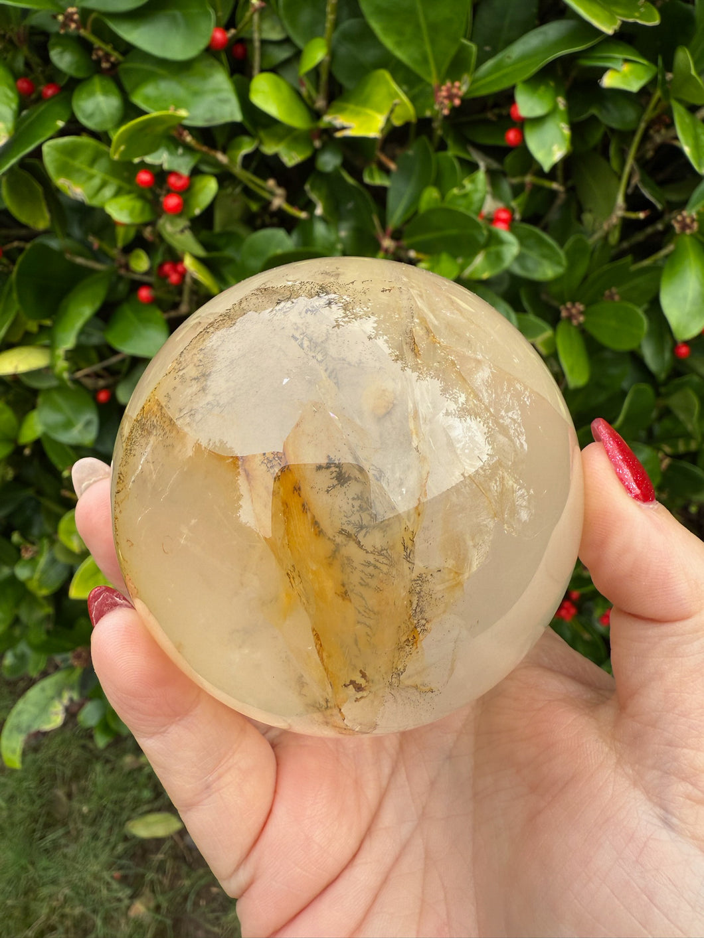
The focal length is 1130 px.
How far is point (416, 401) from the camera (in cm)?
22.8
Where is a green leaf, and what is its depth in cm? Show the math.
Location: (531, 56)
Endpoints: (465, 95), (588, 25)
Span in the image = √((588 − 465)² + (95 − 25)²) = 142 px
Real span ≈ 3.7 cm
Distance = focal length × real span ÷ span in the image = 1130 × 3.7 ÷ 142 = 29.4 cm
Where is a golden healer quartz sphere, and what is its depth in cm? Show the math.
Location: (345, 497)
Endpoints: (345, 257), (345, 730)
Span in the image = 730 − 257 = 473 px
Real span ≈ 9.7 cm
Distance = focal length × real span ÷ span in the image = 1130 × 9.7 ÷ 473 = 23.2 cm
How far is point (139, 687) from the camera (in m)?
0.263
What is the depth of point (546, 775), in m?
0.276
